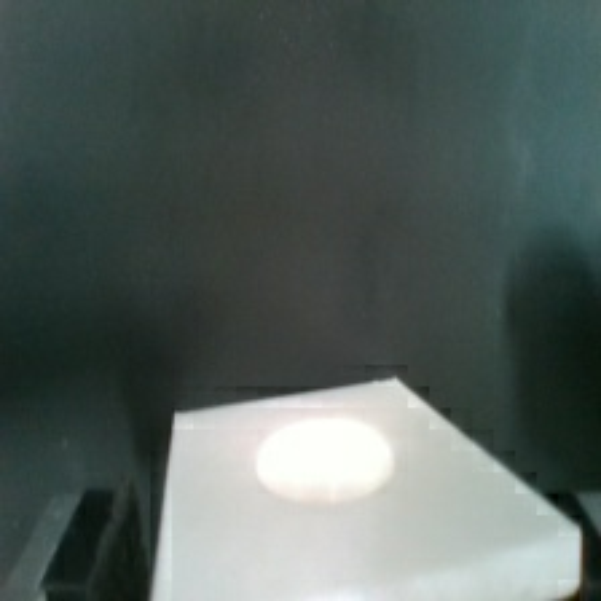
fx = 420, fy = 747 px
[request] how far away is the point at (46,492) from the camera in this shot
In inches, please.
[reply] 3.9 in
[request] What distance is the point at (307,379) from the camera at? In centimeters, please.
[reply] 10.8 cm
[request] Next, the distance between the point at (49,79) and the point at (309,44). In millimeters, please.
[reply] 52 mm
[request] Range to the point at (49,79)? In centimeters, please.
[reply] 8.2 cm
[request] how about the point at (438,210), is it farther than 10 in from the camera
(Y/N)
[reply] N
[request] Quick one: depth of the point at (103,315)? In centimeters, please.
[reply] 9.3 cm
